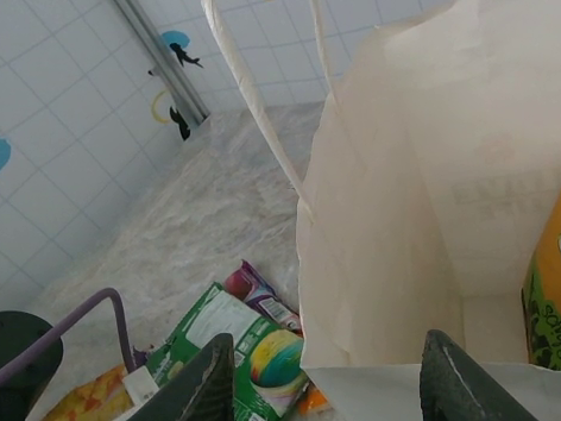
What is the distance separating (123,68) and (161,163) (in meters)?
0.20

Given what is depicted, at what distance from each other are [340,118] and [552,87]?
0.426 ft

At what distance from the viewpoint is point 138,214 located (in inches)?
32.15

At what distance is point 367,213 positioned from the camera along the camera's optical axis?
8.95 inches

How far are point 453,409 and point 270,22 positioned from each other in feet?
2.57

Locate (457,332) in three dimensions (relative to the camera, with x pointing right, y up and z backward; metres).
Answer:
(0.139, -0.096, -0.361)

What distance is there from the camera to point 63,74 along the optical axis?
0.84 metres

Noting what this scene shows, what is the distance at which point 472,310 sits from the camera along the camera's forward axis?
1.288 ft

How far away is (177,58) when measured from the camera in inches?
38.00

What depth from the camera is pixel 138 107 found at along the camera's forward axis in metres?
0.95

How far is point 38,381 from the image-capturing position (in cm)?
30.1

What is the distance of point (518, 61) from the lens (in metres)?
0.24

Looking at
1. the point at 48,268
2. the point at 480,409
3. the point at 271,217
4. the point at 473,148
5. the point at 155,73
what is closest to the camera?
the point at 480,409

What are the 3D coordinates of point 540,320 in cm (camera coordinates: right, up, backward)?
(17.5, -7.4, -30.2)

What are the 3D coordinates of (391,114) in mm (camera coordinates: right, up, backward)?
(65, 56, -266)

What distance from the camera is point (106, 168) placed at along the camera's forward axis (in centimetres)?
90.9

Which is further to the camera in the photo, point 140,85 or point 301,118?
point 140,85

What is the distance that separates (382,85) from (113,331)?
19.84 inches

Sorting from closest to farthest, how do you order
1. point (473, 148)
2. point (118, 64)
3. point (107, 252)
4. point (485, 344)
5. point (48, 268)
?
point (473, 148)
point (485, 344)
point (107, 252)
point (48, 268)
point (118, 64)

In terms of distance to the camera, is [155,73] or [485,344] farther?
[155,73]

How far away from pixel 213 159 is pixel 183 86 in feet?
0.83

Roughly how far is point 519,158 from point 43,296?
2.380 feet

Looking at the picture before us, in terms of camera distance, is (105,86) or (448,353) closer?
(448,353)
